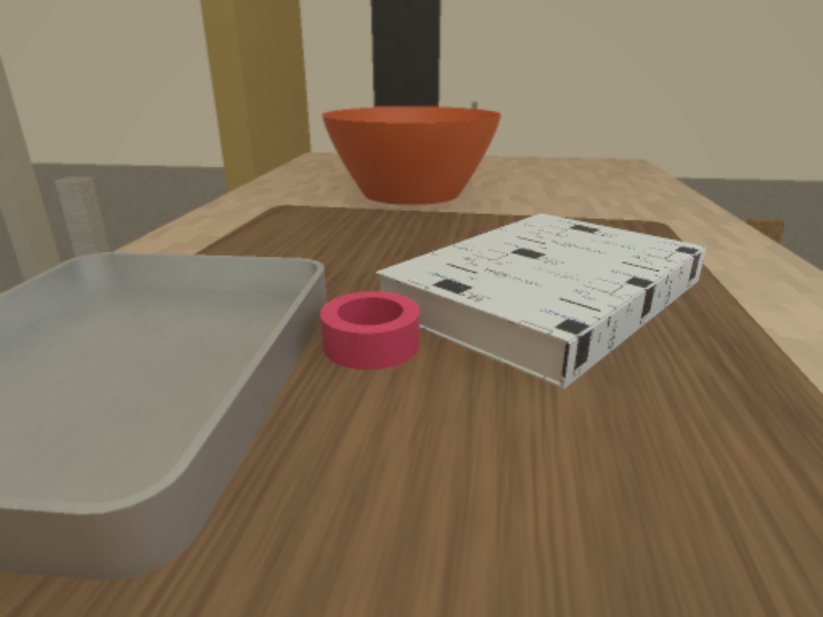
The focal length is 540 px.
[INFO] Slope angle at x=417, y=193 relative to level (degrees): 58
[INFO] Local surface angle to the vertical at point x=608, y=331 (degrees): 0
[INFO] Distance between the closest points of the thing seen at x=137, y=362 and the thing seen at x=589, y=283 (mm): 29
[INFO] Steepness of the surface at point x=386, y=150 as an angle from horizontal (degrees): 67
